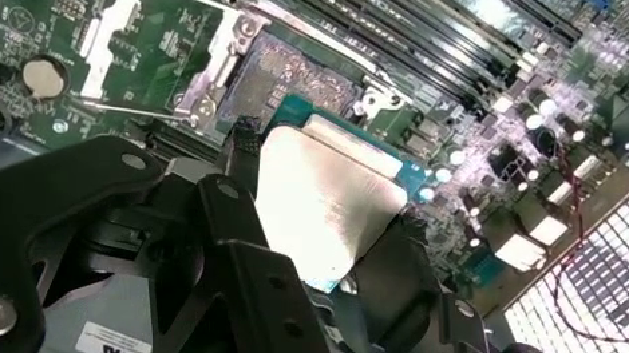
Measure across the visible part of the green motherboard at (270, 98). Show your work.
True size ≈ 31.3 cm
Edge pixels: (4, 98), (610, 98)
Apparent size = 610 − 4 = 606 px
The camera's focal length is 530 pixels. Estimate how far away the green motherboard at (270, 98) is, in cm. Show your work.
Distance = focal length × true size ÷ apparent size = 530 × 31.3 ÷ 606 = 27.4 cm
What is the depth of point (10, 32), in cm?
25.9
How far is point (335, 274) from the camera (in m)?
0.164
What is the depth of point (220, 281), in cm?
8.7
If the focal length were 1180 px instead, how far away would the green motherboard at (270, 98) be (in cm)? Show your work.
Distance = focal length × true size ÷ apparent size = 1180 × 31.3 ÷ 606 = 60.9 cm
